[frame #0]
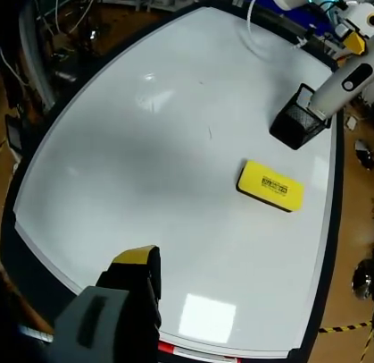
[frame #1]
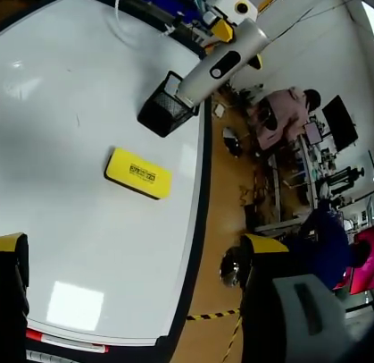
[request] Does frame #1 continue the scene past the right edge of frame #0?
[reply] Yes
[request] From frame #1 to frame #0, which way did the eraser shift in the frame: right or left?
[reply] Right
